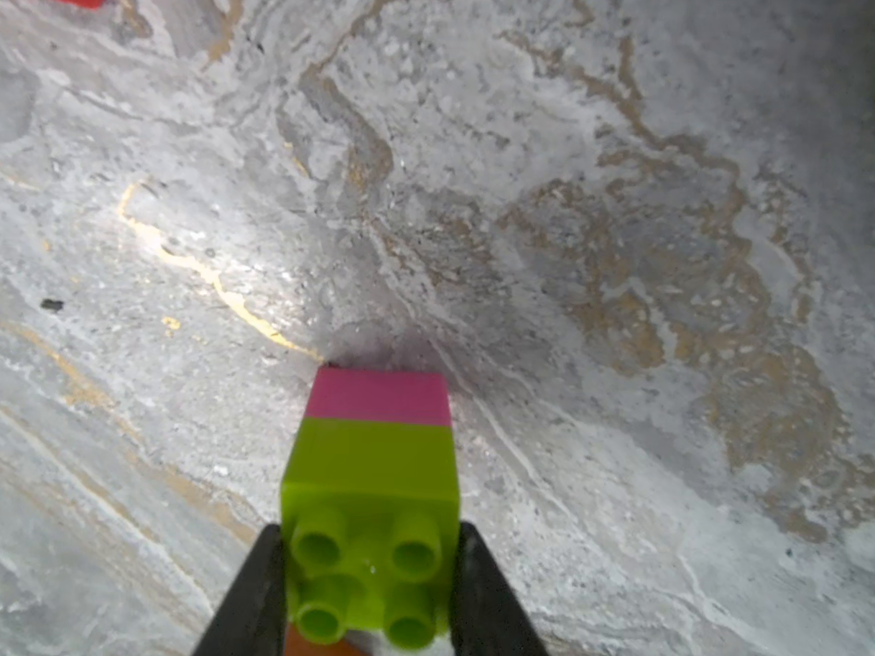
the pink brick near (x=373, y=396) relative to the jaws, all three axes please
Left by 1mm / up by 19mm / forward by 22mm.
What's the spacing between the jaw tips and the lime brick near (x=368, y=489)?
21mm.
